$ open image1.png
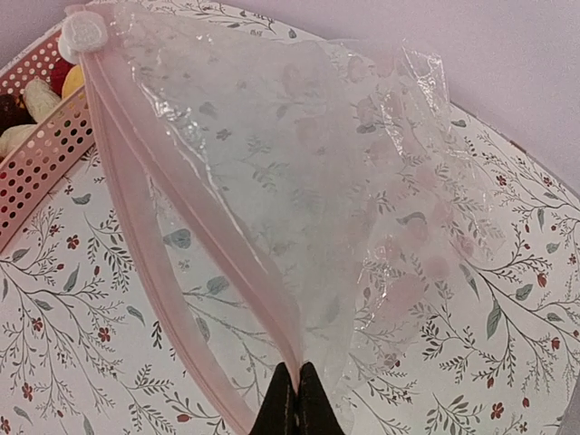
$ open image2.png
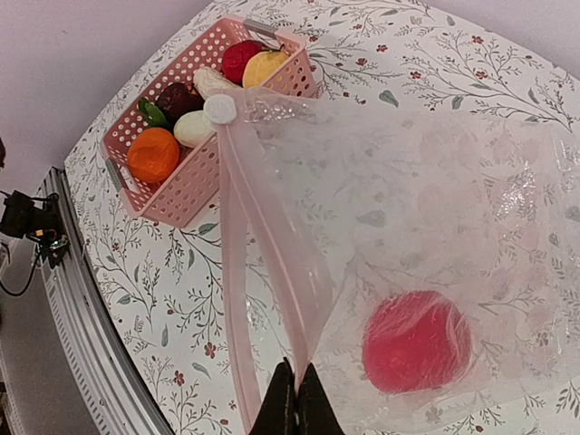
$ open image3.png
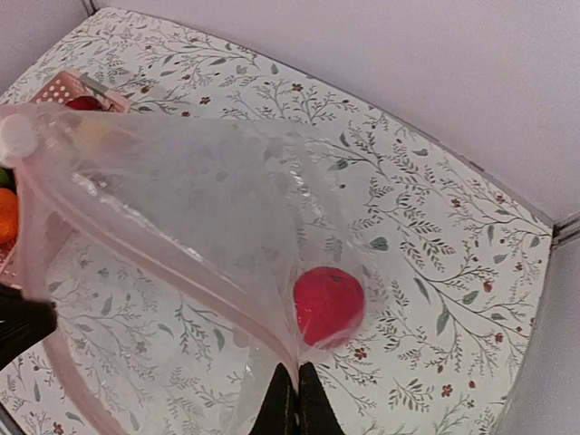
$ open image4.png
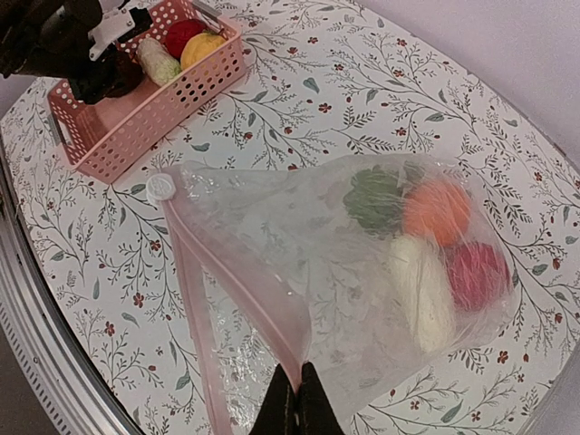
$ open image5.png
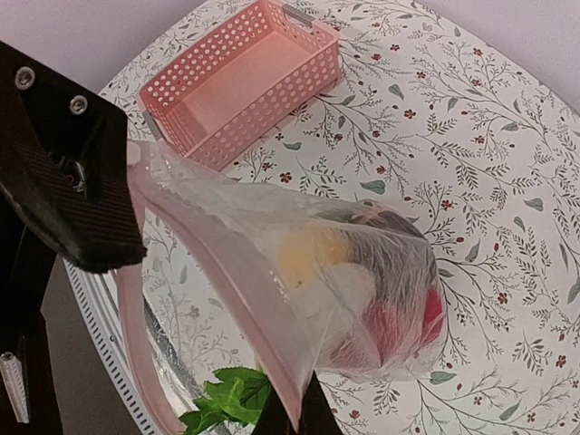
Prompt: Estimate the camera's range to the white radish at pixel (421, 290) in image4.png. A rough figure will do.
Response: 11 inches

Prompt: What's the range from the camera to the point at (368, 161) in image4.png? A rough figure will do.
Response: 15 inches

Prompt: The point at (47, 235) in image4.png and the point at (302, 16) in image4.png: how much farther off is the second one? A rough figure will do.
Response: 3 inches

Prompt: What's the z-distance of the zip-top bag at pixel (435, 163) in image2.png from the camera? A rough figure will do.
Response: 12 inches

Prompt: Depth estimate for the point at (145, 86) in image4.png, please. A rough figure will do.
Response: 17 inches

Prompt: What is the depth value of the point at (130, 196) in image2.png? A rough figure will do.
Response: 14 inches

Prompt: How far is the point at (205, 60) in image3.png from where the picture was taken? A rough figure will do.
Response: 19 inches

